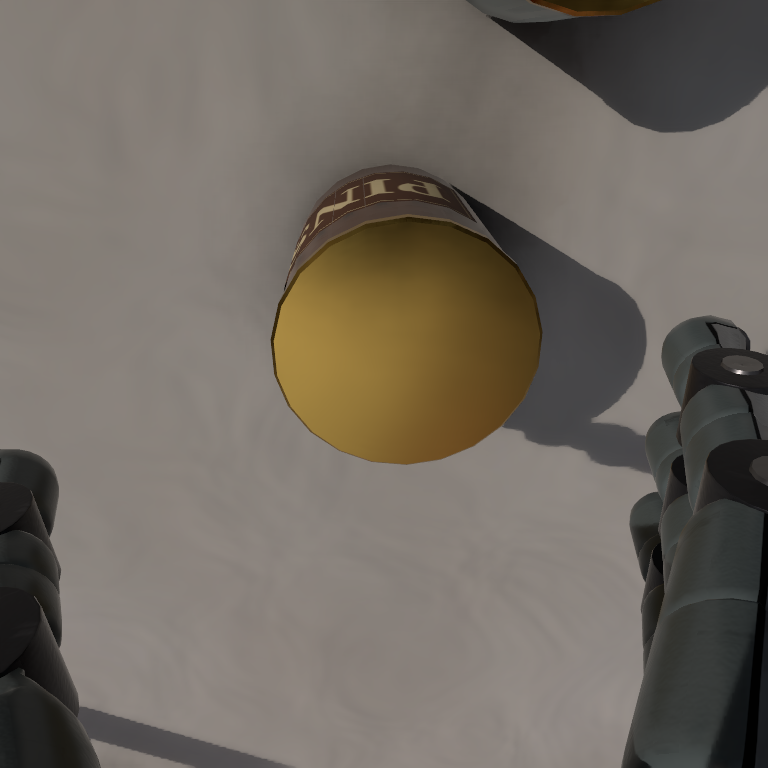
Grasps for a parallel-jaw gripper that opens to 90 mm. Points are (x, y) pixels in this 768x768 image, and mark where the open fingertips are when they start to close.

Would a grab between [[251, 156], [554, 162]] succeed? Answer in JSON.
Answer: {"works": false, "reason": "slips"}

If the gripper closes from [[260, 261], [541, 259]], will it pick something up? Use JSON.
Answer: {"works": true}

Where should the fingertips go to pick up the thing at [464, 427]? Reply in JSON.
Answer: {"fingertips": [[266, 337], [535, 288]]}

